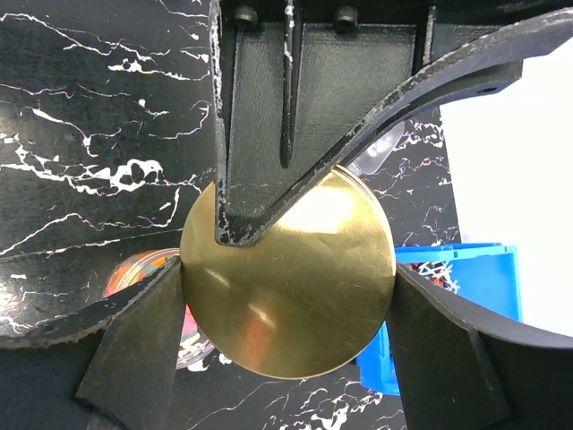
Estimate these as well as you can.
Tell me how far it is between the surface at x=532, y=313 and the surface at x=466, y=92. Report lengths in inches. The surface at x=532, y=313 and the surface at x=466, y=92 sit about 22.2in from each other.
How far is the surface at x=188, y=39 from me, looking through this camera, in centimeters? The surface at x=188, y=39 sits 33.1cm from the camera.
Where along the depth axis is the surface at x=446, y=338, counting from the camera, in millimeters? The range from the camera to the surface at x=446, y=338 is 85mm.
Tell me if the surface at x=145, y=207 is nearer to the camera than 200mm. No
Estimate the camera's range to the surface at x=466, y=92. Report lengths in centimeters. The estimated depth of the surface at x=466, y=92 from the camera is 12.7cm.
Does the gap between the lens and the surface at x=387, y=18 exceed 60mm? Yes
